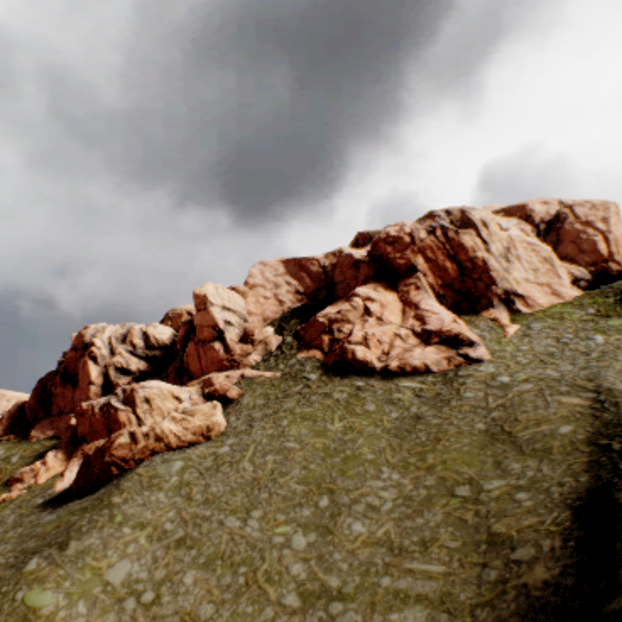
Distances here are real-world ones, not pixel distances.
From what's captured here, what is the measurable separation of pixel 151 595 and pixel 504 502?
1681cm

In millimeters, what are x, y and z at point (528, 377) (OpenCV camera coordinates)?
(14597, 4798, 38172)

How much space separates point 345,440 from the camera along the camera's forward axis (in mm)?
34184

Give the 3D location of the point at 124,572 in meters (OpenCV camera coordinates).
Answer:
(-9.02, 12.64, 24.00)

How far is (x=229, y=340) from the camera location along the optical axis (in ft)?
167

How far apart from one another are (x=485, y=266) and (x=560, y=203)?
14.0 m

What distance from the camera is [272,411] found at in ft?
127

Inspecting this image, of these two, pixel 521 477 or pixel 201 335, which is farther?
pixel 201 335

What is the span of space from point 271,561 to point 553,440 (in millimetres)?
15927

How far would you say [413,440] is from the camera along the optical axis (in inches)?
1316

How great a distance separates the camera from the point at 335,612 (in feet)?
67.9

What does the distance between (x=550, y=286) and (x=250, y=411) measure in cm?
3075

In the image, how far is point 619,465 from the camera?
76.8 ft

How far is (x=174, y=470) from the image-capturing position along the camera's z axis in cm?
3201

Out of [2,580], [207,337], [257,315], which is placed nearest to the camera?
[2,580]

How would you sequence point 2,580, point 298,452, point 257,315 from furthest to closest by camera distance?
point 257,315
point 298,452
point 2,580

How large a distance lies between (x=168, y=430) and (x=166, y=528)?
8916mm

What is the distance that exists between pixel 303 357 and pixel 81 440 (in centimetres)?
2032

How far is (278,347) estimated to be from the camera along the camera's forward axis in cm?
4978

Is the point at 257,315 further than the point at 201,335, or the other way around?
the point at 257,315

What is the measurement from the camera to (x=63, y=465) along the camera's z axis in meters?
42.3

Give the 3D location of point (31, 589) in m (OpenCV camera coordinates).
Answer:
(-13.13, 13.06, 22.79)

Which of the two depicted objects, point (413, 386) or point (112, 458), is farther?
point (413, 386)
